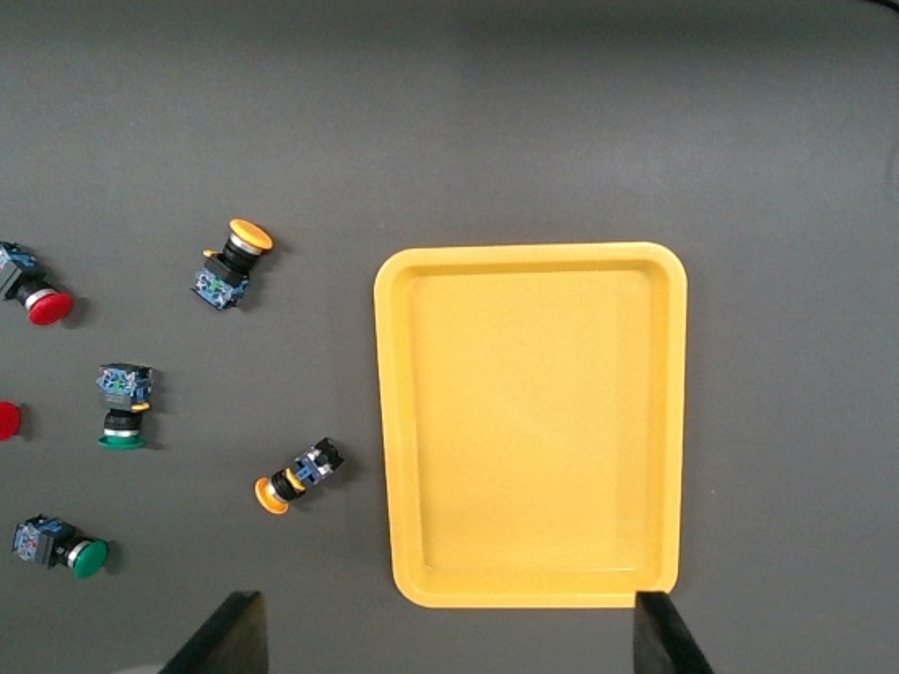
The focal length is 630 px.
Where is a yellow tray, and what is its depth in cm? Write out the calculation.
Position in the image: (532, 421)
Edge pixels: (530, 246), (530, 608)
Apparent size = 608 - 246 = 362 px
Physical size ≈ 33.2 cm
Distance = focal length × physical size / apparent size = 630 × 33.2 / 362 = 57.8 cm
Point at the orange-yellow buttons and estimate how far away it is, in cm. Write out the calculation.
Position in the image: (231, 263)
Edge pixels: (206, 301), (253, 225)
Apparent size = √((253 - 206)² + (301 - 225)²) = 89 px
Physical size ≈ 8.0 cm
Distance = focal length × physical size / apparent size = 630 × 8.0 / 89 = 56.6 cm
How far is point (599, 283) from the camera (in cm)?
55.2
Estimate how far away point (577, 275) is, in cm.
55.1
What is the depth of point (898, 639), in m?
0.602
